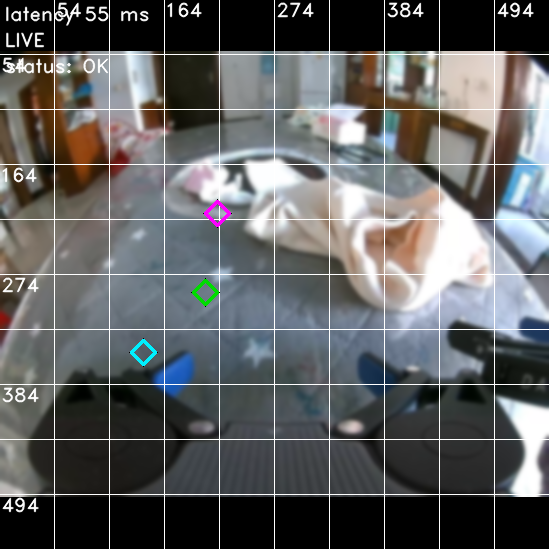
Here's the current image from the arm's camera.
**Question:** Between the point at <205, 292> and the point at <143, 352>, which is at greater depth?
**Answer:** The point at <205, 292>

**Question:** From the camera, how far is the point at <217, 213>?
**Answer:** 31.0 cm

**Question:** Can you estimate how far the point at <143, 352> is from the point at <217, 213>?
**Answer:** 20.1 cm

